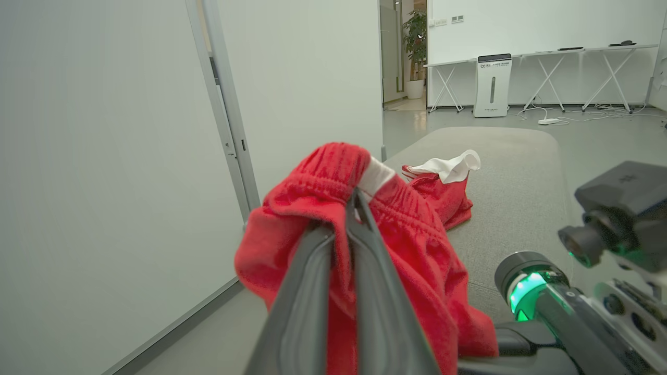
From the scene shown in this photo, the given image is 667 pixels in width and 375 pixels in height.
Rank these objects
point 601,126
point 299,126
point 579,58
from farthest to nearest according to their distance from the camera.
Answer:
point 579,58 > point 601,126 > point 299,126

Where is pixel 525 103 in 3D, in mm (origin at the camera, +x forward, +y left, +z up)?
(3101, -2386, 946)

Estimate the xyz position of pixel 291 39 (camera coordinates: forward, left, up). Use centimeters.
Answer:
(88.5, 14.7, 48.9)

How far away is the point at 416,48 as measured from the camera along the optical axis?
4275 millimetres

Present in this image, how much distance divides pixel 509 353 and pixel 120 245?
2.391 feet

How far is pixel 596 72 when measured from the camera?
258.0cm

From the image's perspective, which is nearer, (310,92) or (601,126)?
(310,92)

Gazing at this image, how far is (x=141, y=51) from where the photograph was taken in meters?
0.550

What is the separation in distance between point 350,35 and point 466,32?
2.720 meters

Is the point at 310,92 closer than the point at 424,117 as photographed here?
Yes

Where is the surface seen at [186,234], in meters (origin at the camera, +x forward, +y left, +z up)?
(0.686, 0.400, -0.150)

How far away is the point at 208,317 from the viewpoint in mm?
764

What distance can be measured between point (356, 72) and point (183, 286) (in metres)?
1.112

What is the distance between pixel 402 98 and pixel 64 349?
5216 millimetres

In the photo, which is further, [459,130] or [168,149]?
[459,130]

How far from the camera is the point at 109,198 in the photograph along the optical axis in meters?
0.536

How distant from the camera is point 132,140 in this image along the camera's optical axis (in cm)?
55.9

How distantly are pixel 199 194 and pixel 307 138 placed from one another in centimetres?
46.4

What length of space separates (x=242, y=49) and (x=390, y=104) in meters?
4.304

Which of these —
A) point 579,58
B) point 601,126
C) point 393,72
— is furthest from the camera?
point 393,72

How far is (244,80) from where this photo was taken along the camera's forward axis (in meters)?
0.768

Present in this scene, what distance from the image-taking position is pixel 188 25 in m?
0.622

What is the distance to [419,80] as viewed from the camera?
4623mm
